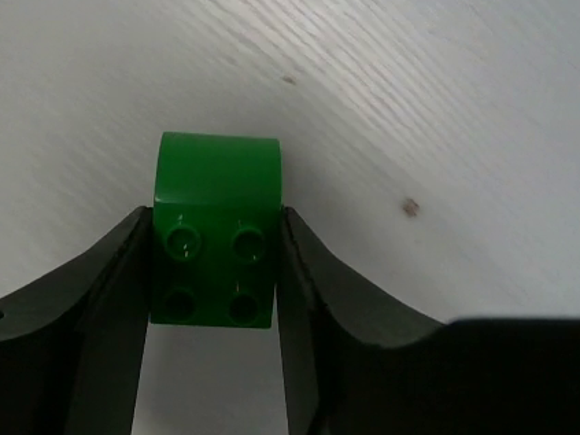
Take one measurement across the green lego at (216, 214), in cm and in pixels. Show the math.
Physical size ≈ 4.9 cm
Opposite edges: (211, 324), (221, 136)
Size in pixels = sqrt((221 - 211)^2 + (324 - 136)^2) = 188 px
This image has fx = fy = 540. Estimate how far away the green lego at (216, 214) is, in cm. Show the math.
Depth = focal length * physical size / size in pixels = 540 * 4.9 / 188 = 14.1 cm
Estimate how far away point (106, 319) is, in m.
0.09
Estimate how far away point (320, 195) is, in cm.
17.1
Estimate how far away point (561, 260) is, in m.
0.17
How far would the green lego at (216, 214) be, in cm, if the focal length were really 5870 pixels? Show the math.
Depth = focal length * physical size / size in pixels = 5870 * 4.9 / 188 = 153.0 cm
